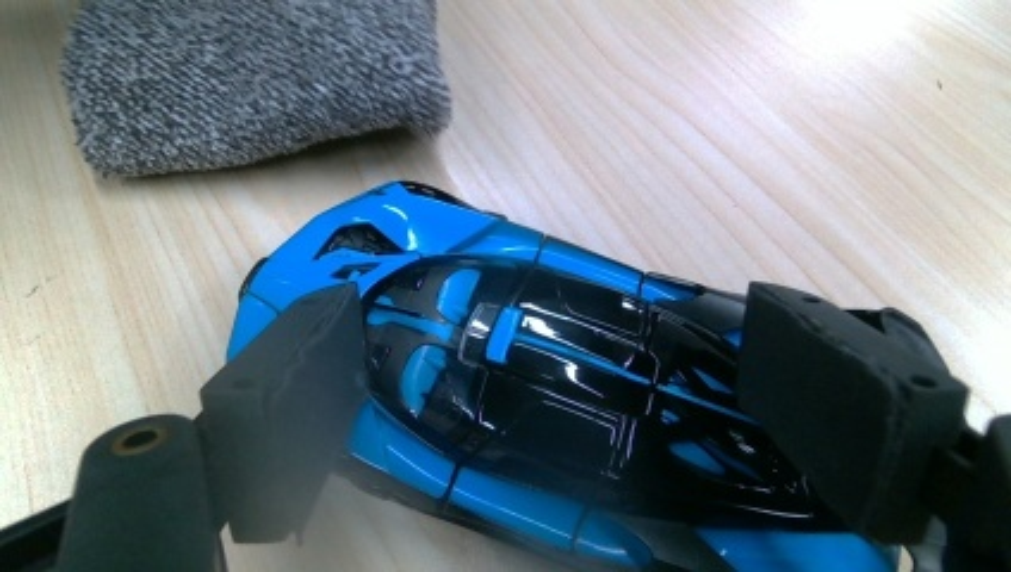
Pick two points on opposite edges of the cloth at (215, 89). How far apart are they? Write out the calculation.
Physical size ≈ 10.5 cm
Endpoints: (65, 89), (449, 89)
Apparent size = 449 - 65 = 384 px
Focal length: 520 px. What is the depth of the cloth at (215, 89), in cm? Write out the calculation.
Depth = focal length · physical size / apparent size = 520 · 10.5 / 384 = 14.2 cm
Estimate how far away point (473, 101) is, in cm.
17.4
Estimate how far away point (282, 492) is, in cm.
6.4
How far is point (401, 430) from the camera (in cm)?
9.7
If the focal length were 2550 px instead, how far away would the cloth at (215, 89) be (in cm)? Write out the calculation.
Depth = focal length · physical size / apparent size = 2550 · 10.5 / 384 = 69.7 cm
